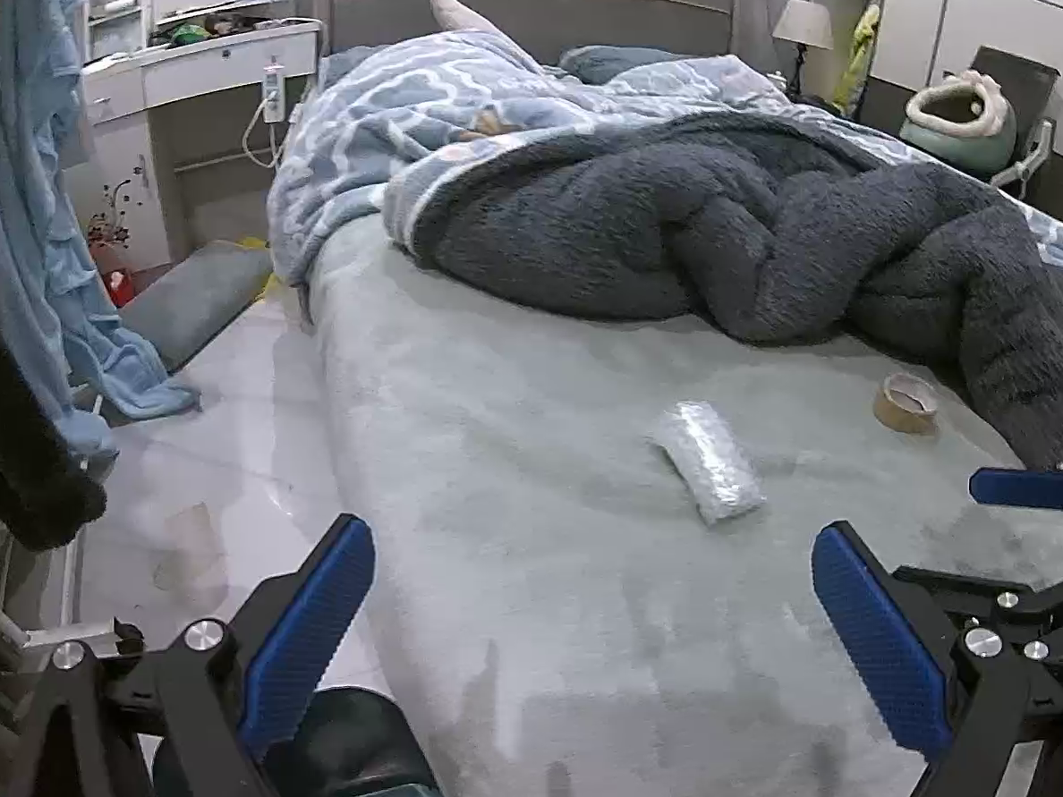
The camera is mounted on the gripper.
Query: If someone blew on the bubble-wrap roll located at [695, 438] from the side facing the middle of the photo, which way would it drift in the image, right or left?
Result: Right.
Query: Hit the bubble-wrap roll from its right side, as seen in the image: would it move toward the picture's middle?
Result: Yes.
